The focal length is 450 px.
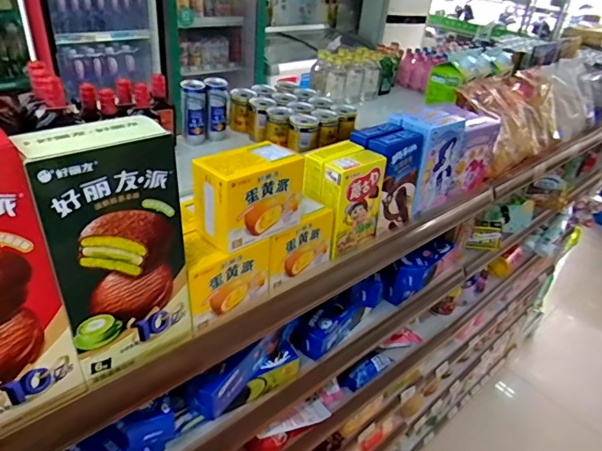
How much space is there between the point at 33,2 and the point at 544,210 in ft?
6.22

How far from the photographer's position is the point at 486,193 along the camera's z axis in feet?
2.96

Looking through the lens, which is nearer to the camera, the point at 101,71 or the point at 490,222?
the point at 490,222

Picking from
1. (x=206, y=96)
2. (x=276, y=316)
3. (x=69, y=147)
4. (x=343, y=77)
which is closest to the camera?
(x=69, y=147)

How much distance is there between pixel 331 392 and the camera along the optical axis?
0.84 meters

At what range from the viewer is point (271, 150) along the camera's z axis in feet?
1.66

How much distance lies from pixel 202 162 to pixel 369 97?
3.195 feet

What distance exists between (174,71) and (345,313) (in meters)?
2.12

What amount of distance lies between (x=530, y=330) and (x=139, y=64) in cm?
238.2

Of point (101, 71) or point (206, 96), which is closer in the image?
point (206, 96)

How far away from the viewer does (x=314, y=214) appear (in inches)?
22.42

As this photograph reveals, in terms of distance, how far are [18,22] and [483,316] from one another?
2.07 metres

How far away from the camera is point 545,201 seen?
1.25 meters

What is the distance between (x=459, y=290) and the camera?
116.3cm

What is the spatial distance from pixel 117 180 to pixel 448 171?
0.56m

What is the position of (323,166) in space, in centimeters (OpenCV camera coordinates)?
(2.9, -7.7, 58.9)

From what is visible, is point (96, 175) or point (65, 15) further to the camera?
point (65, 15)

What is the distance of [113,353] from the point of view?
1.383ft

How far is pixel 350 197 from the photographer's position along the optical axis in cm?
59.9

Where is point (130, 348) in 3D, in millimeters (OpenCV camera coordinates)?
(-163, 118, 430)

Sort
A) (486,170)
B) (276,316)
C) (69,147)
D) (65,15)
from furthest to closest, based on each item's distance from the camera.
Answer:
(65,15) > (486,170) > (276,316) > (69,147)

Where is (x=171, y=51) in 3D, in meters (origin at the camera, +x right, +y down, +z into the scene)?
(-0.679, -0.912, 2.363)

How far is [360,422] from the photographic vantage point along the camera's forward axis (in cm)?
100.1
